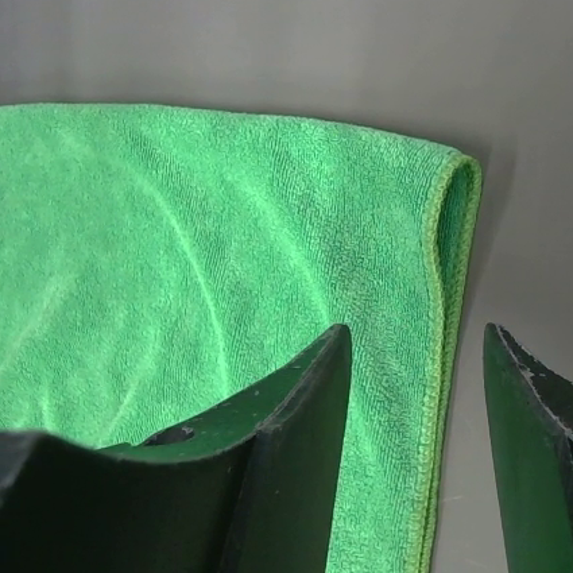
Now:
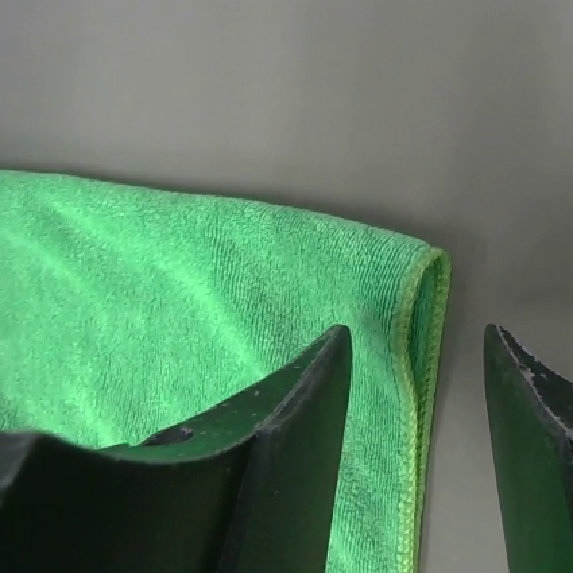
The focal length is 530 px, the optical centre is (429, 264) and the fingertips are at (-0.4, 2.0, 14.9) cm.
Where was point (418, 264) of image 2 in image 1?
[449, 165]
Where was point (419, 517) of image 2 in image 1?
[443, 411]
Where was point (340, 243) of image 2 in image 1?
[381, 149]
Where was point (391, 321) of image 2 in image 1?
[423, 216]
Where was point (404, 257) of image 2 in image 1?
[436, 159]
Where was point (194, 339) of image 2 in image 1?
[256, 244]
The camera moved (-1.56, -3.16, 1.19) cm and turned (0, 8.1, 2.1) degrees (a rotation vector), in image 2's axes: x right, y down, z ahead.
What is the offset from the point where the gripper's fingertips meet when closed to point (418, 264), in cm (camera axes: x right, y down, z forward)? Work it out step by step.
Same point in image 1: (449, 165)
Lens distortion: small
Without the rotation = (449, 165) rotated by (0, -8.1, -2.1) degrees = (370, 165)
Shift in y = 165 - 264 = -99 px
Pixels from centre = 165 - 264 = -99 px
Depth = (focal length × move down - pixels from centre × move ahead) / shift = (530 × (-3.16) - (-99) × 1.19) / (-99) = (-1674.8 - (-117.81)) / (-99) = -1556.99 / (-99) = 15.7 cm
Right of the camera = (x - centre x) × depth / focal length = (418 - 429) × 15.7 / 530 = -0.3 cm
Down from the camera = (y - centre y) × depth / focal length = (264 - 264) × 15.7 / 530 = 0.0 cm
From the fingertips = (right, down, depth) - fingertips = (-0.3, 0.0, 15.7) - (-0.4, 2.0, 14.9) = (0.1, -2.0, 0.8) cm
Is that point where the fingertips would close? no
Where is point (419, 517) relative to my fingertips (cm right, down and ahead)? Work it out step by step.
Same point in image 1: (443, 411)
Lens distortion: small
Without the rotation = (443, 411) rotated by (0, -8.1, -2.1) degrees = (373, 413)
Shift in y = 413 - 517 = -104 px
Pixels from centre = 413 - 264 = 149 px
Depth = (focal length × move down - pixels from centre × move ahead) / shift = (530 × (-3.16) - 149 × 1.19) / (-104) = (-1674.8 - 177.31) / (-104) = -1852.11 / (-104) = 17.8 cm
Right of the camera = (x - centre x) × depth / focal length = (419 - 429) × 17.8 / 530 = -0.3 cm
Down from the camera = (y - centre y) × depth / focal length = (517 - 264) × 17.8 / 530 = 8.5 cm
From the fingertips = (right, down, depth) - fingertips = (-0.3, 8.5, 17.8) - (-0.4, 2.0, 14.9) = (0.1, 6.5, 2.9) cm
Is that point where the fingertips would close? no
